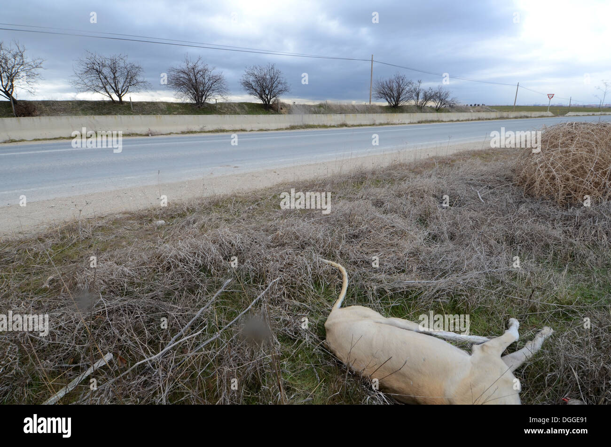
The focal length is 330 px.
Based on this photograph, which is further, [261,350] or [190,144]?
[190,144]

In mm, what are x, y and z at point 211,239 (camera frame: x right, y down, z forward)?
(-1081, 190, 3816)

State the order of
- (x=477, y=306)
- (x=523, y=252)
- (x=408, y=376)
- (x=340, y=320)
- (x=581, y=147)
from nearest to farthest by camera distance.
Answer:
(x=408, y=376) < (x=340, y=320) < (x=477, y=306) < (x=523, y=252) < (x=581, y=147)

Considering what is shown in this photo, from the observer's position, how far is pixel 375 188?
623cm

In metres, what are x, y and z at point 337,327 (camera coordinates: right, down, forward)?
(0.26, 0.83, 2.64)

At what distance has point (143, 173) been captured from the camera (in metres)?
7.80

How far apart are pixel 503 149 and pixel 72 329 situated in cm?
1335

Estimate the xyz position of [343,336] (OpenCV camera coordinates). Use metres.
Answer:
(0.29, 0.88, 2.57)

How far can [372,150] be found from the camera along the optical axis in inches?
462

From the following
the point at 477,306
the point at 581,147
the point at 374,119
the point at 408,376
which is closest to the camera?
the point at 408,376

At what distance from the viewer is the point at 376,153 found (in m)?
10.9

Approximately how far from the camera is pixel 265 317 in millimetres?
2719

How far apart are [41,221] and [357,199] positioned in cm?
473

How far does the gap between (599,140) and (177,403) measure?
699 centimetres

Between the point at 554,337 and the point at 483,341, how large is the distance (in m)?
0.68

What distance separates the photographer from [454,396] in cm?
209

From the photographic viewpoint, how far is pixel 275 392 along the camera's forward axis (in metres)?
2.38

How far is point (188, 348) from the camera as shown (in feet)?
8.51

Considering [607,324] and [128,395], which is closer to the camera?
[128,395]

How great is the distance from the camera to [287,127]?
21625mm

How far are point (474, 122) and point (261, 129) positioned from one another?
67.3 ft

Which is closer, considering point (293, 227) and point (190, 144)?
point (293, 227)

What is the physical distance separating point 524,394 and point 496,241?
7.91ft
